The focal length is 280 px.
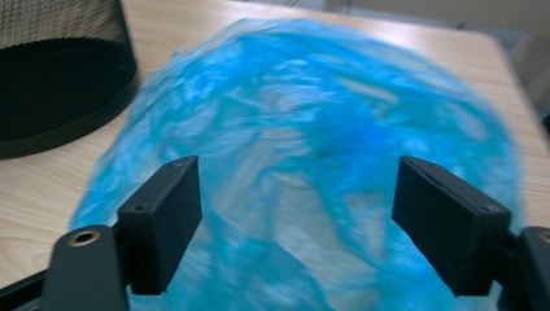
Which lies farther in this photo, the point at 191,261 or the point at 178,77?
the point at 178,77

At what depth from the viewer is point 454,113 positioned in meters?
0.272

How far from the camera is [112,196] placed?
0.203 metres

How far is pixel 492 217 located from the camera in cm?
6.4

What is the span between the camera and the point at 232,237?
0.183 metres

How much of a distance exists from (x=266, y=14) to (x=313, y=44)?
0.131 meters

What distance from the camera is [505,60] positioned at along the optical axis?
0.355m

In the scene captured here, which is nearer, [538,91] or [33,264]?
[33,264]

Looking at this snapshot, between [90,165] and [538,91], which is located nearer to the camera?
[90,165]

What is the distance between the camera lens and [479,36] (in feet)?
1.323

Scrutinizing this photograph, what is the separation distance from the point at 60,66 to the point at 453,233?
0.394m

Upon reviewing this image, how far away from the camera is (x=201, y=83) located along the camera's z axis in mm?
300

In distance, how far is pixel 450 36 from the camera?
400 millimetres

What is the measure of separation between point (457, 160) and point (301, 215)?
14.2 cm

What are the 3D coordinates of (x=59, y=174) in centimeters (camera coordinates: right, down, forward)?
(-17.0, 1.5, 22.2)

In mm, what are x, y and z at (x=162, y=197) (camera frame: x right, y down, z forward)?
(-28, 11, 71)

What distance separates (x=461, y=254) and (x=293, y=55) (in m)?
0.310

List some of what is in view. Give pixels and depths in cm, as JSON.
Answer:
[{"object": "bag", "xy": [311, 148], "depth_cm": 23.6}]
